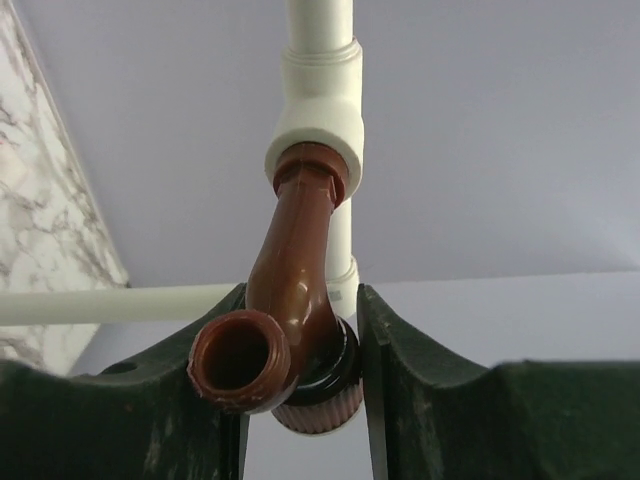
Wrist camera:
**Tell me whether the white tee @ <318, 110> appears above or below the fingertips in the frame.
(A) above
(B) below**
(A) above

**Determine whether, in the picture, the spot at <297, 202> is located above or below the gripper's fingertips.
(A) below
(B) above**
(B) above

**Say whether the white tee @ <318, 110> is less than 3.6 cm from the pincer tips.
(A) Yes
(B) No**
(B) No

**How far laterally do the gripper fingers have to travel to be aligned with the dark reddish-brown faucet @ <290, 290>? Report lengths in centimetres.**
left 0.3 cm

